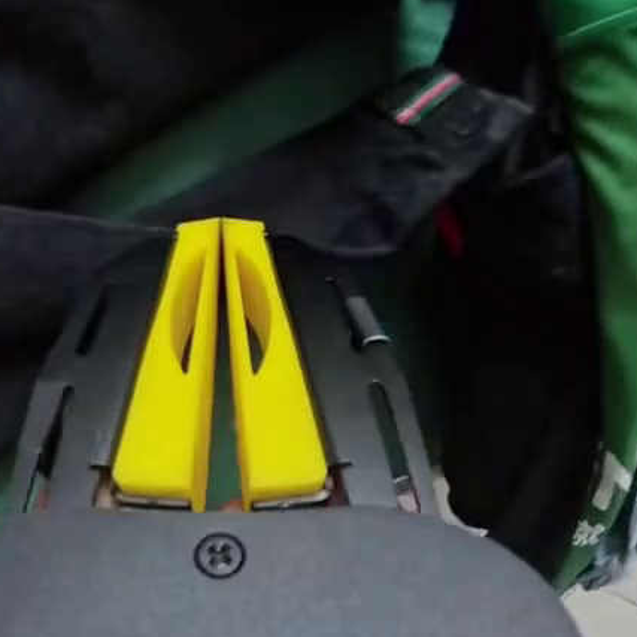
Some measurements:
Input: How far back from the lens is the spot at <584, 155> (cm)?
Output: 23.9 centimetres
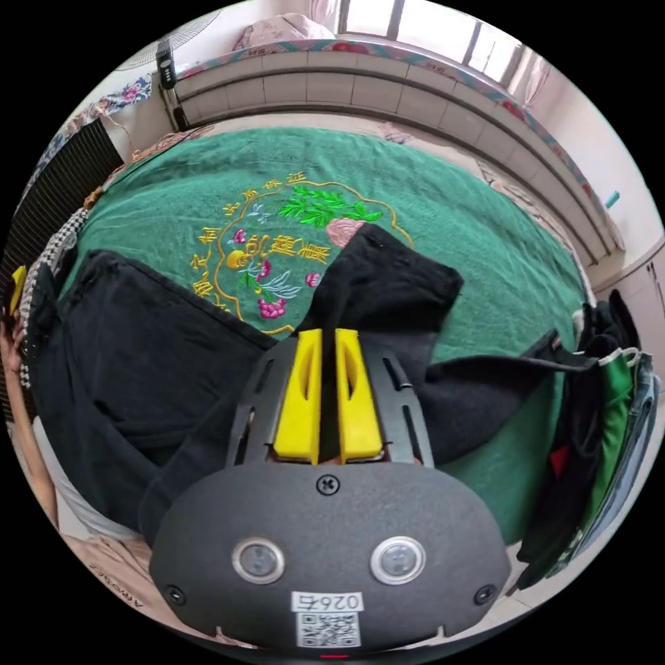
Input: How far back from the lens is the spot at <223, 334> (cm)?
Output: 23.7 centimetres
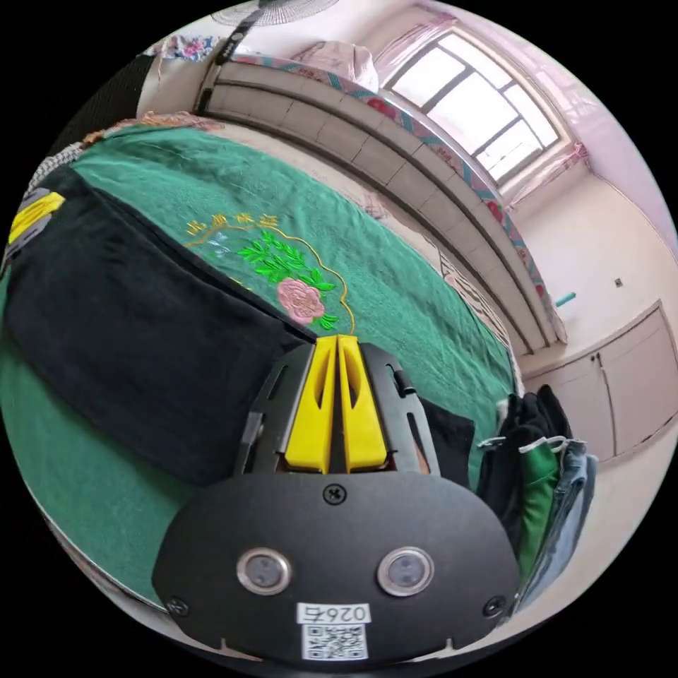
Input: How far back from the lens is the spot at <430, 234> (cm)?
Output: 139.4 centimetres
